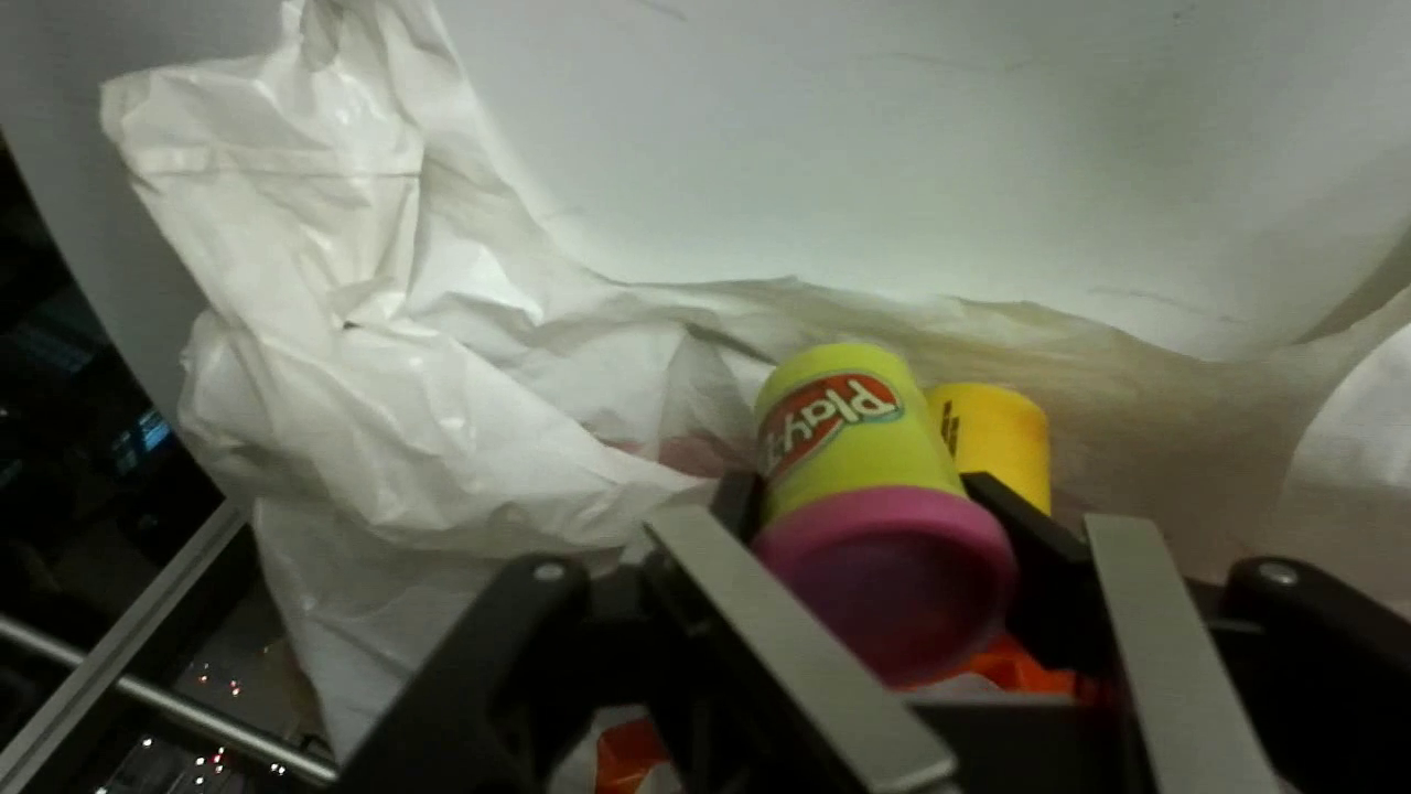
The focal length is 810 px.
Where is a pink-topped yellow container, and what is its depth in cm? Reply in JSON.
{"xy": [889, 553], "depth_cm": 13.1}
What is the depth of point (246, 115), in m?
0.17
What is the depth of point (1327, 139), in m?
0.15
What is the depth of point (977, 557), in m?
0.13
